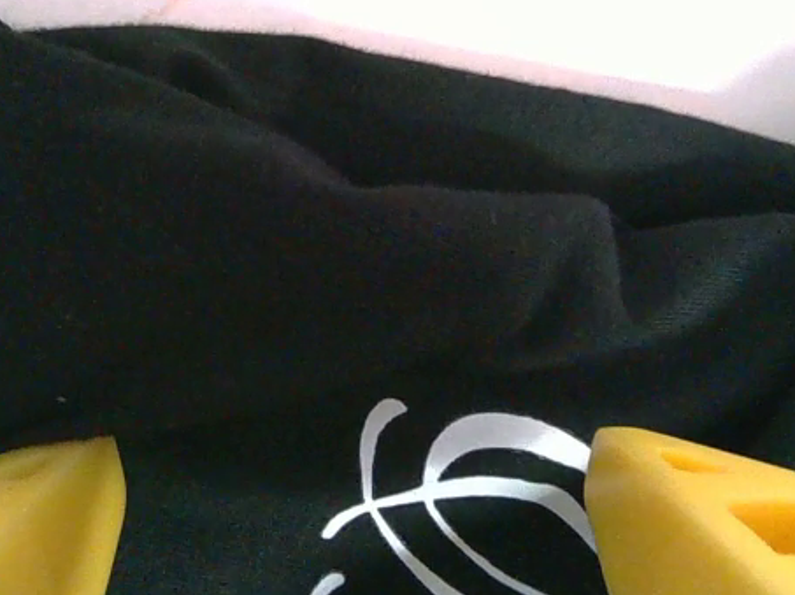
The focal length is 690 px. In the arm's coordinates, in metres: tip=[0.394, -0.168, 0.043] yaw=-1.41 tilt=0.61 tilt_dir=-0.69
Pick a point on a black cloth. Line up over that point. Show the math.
Black cloth: pixel (220, 251)
Going straight down, the gripper lands at: (315, 433)
Gap right in the image ≈ -0.016 m
Gap up in the image ≈ 0.029 m
Image right, in the arm's axes = (cos(yaw), sin(yaw)) = (cos(-1.41), sin(-1.41)) = (0.160, -0.987)
Image up, in the arm's axes = (-sin(yaw), cos(yaw)) = (0.987, 0.160)
Move = gap right · image right + gap up · image up = -0.016 · (0.160, -0.987) + 0.029 · (0.987, 0.160) = (0.026, 0.020) m
Target = tip + move = (0.394, -0.168) + (0.026, 0.020) = (0.420, -0.148) m
Distance to move = √(0.026² + 0.020²) = 0.033 m
Lined up before moving (within 0.02 m)? 0.033 ≥ 0.02, so no
